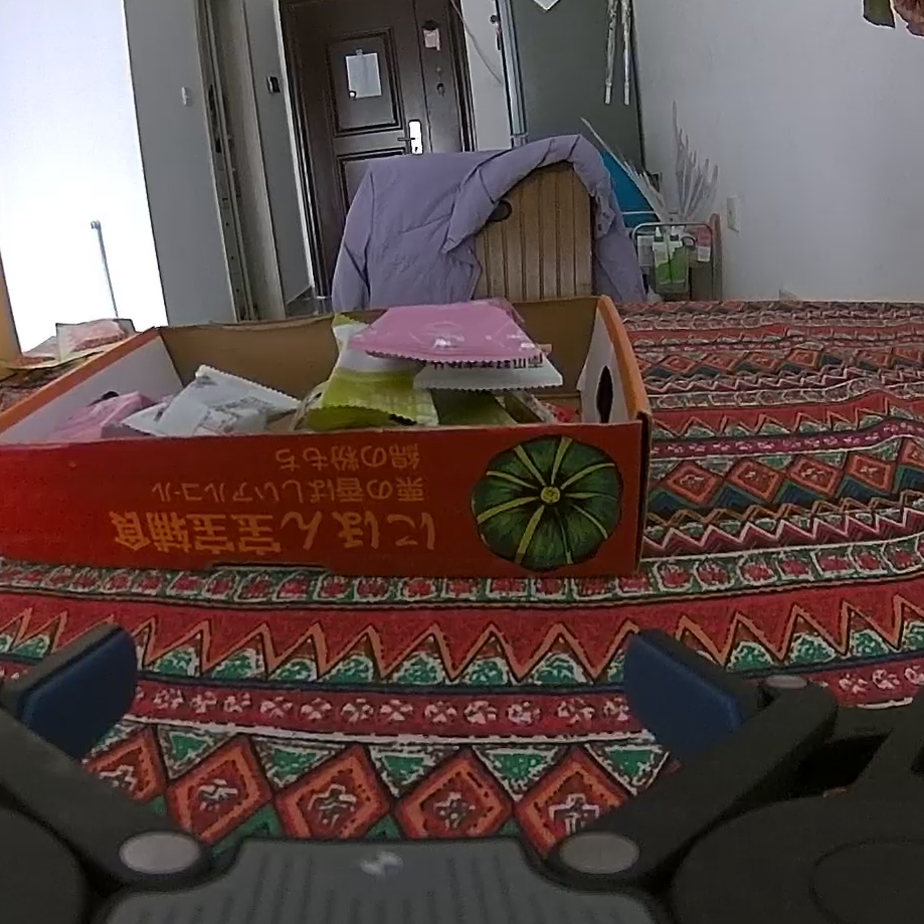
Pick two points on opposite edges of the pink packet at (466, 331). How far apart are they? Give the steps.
Actual size ≈ 6.9 cm
Endpoints: (364, 328), (525, 333)
Apparent size = √((525 - 364)² + (333 - 328)²) = 161 px
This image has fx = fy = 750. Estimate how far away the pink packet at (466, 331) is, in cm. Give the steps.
Distance = focal length · actual size / apparent size = 750 · 6.9 / 161 = 32.1 cm
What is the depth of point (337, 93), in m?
4.50
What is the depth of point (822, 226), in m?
1.22
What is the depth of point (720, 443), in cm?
40.8
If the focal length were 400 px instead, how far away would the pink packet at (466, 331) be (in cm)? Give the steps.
Distance = focal length · actual size / apparent size = 400 · 6.9 / 161 = 17.1 cm
